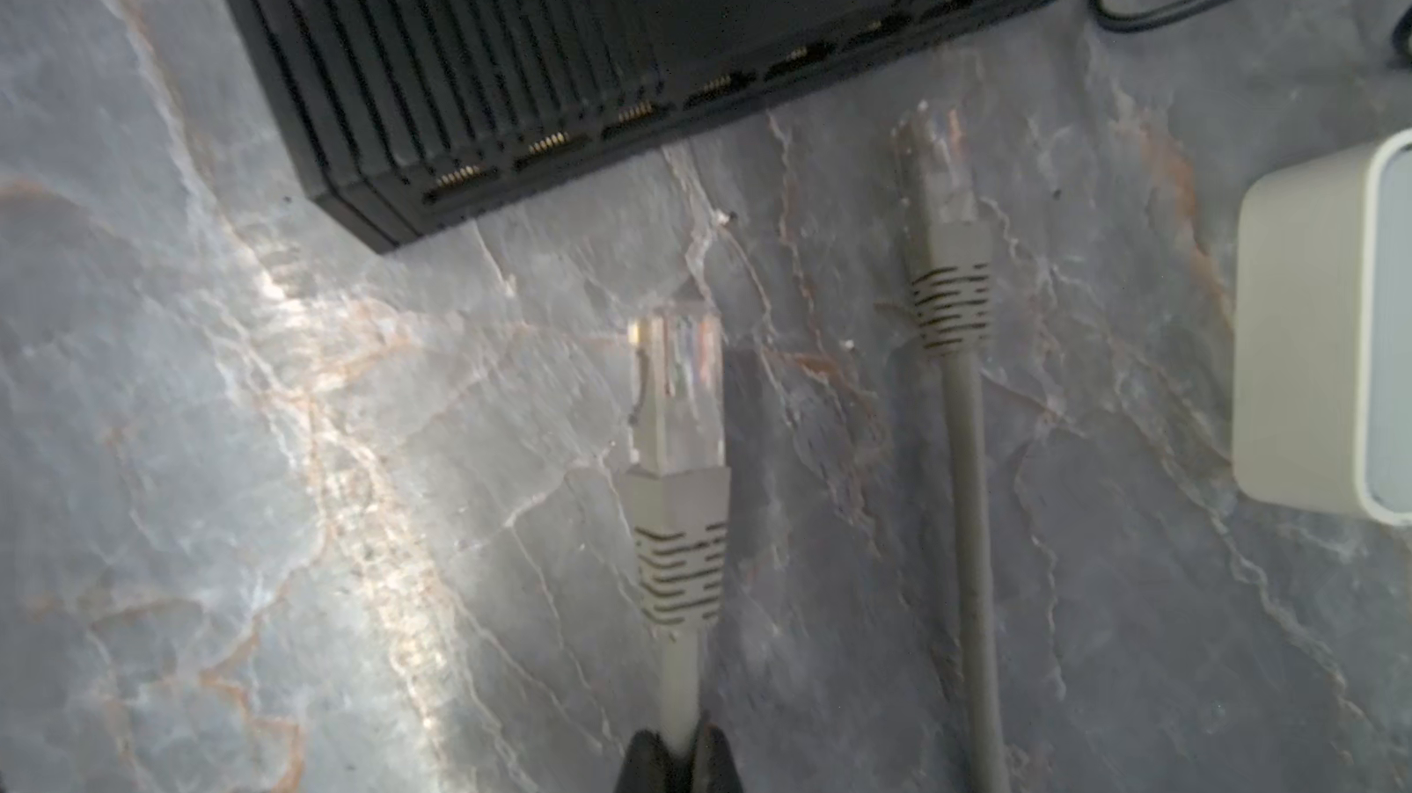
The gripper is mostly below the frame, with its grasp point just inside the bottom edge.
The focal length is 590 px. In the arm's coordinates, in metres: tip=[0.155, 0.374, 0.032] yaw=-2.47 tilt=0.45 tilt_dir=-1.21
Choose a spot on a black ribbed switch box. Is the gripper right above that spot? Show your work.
Black ribbed switch box: at (640, 31)
Spot straight below the gripper: (648, 698)
Offset right in the image: about -0.004 m
Offset up in the image: about 0.104 m
Image right, in the arm's axes = (cos(yaw), sin(yaw)) = (cos(-2.47), sin(-2.47)) = (-0.783, -0.622)
Image up, in the arm's axes = (-sin(yaw), cos(yaw)) = (0.622, -0.783)
Move = offset right * image right + offset up * image up = -0.004 * (-0.783, -0.622) + 0.104 * (0.622, -0.783) = (0.068, -0.079) m
New position = tip + move = (0.155, 0.374) + (0.068, -0.079) = (0.223, 0.295) m
Length of the move = sqrt(0.068^2 + (-0.079)^2) = 0.104 m
Lined up (within 0.02 m)? 0.104 >= 0.02, so no
